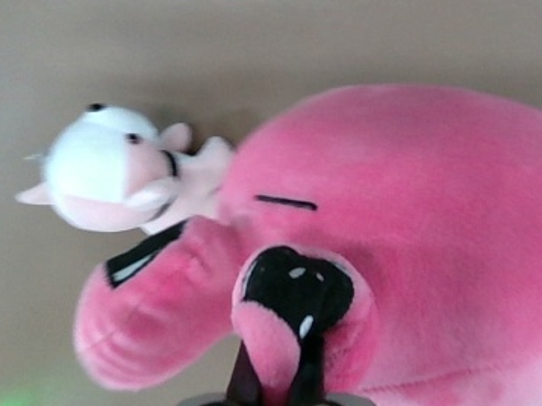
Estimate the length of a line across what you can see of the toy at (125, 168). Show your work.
Real size ≈ 10.4 cm
Endpoints: (109, 231), (140, 115)
Size in pixels = sqrt((140 - 109)^2 + (231 - 115)^2) = 120 px
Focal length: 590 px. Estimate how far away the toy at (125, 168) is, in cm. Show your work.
Distance = focal length * real size / size in pixels = 590 * 10.4 / 120 = 51.1 cm
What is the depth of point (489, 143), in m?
0.21
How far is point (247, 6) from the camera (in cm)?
56.9
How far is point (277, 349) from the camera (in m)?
0.14
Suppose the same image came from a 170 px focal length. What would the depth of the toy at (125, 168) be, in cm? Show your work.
Distance = focal length * real size / size in pixels = 170 * 10.4 / 120 = 14.7 cm
